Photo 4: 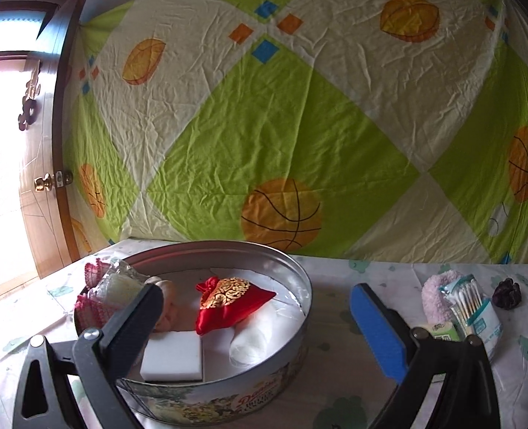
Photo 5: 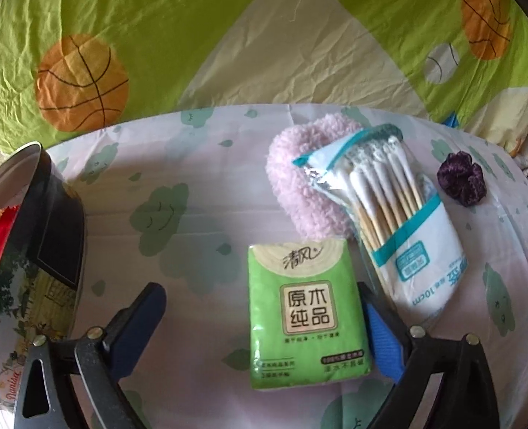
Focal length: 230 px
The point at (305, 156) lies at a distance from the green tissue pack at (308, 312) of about 7 cm.
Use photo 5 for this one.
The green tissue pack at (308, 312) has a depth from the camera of 8 cm.
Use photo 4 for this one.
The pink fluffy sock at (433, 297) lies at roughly 20 cm from the camera.
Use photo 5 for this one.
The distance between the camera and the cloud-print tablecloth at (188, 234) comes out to 14 cm.
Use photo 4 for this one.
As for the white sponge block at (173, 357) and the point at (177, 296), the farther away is the point at (177, 296).
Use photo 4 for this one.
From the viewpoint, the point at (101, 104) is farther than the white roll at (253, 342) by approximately 27 cm.
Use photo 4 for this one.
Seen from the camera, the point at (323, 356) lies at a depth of 20 cm.
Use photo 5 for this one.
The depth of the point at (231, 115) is 24 cm.
